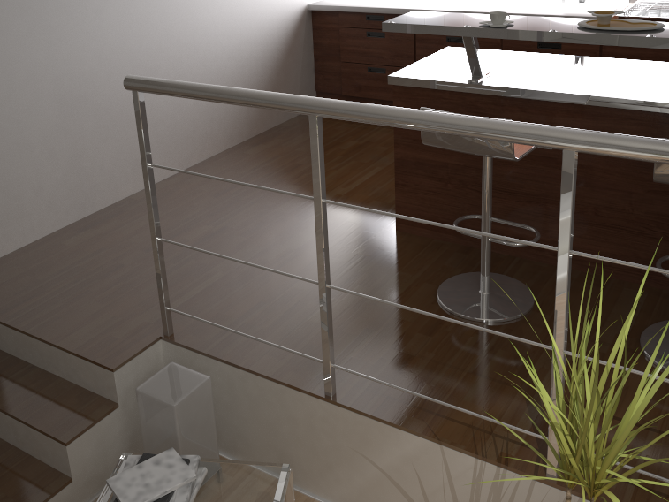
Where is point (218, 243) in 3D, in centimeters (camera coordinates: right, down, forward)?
(-57, -4, 382)

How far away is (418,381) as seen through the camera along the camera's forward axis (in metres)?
2.79

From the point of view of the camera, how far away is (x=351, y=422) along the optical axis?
271 centimetres

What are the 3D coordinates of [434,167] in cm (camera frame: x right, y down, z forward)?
(46, -39, 361)

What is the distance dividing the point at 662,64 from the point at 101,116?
282 cm

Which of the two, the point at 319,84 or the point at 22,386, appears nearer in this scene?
the point at 22,386

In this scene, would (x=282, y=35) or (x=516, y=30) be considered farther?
(x=282, y=35)

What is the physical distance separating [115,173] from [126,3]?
3.13 feet

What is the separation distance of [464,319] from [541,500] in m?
0.86

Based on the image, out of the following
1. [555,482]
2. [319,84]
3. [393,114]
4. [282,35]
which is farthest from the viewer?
[319,84]

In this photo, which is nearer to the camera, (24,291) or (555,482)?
(555,482)

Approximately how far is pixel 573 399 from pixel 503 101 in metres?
2.05

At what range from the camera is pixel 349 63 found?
558 centimetres

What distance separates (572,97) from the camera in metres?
3.12

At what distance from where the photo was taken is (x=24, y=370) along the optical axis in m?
3.19

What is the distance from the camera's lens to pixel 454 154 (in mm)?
3527

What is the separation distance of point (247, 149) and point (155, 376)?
251cm

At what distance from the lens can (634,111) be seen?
3.03 m

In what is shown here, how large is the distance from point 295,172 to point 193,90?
7.14 feet

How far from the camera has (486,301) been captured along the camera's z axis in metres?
3.20

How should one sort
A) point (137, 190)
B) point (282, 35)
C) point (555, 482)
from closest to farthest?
point (555, 482)
point (137, 190)
point (282, 35)

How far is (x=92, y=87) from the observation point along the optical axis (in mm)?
4005

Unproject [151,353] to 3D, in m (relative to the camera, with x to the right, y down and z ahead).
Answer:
(-0.72, 0.39, 3.08)
